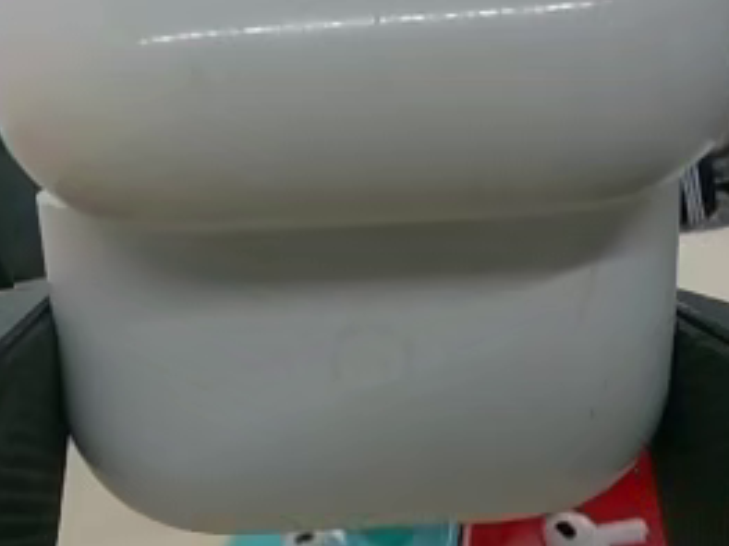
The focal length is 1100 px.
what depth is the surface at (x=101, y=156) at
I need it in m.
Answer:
Close to 0.073 metres.
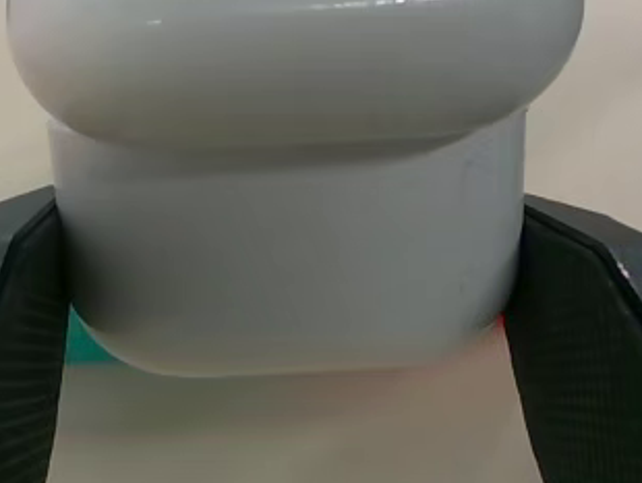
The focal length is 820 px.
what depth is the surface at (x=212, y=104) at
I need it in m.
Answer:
Close to 0.074 metres.
